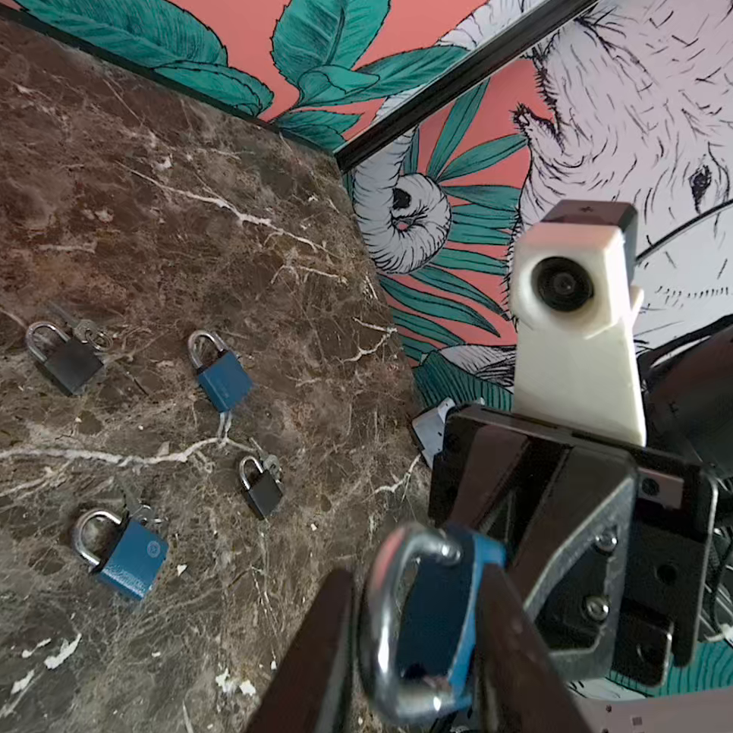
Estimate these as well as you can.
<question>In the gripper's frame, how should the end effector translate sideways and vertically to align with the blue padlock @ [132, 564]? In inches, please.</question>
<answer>It's 7.1 in to the left and 8.3 in down.</answer>
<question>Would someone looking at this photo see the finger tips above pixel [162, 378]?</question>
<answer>No.</answer>
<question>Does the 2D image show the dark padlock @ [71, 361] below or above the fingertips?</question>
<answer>In the 2D image, the dark padlock @ [71, 361] is above the fingertips.</answer>
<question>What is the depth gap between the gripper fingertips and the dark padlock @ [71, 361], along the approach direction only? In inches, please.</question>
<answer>Around 9.7 in to go.</answer>
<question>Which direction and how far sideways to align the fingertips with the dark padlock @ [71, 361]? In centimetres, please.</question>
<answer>It comes to 23.3 cm to the left.</answer>
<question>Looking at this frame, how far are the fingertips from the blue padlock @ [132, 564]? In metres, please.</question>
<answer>Approximately 0.325 m.</answer>
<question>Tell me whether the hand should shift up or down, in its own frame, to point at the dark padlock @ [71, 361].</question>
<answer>In the gripper's own frame, the vertical direction toward the dark padlock @ [71, 361] is down.</answer>
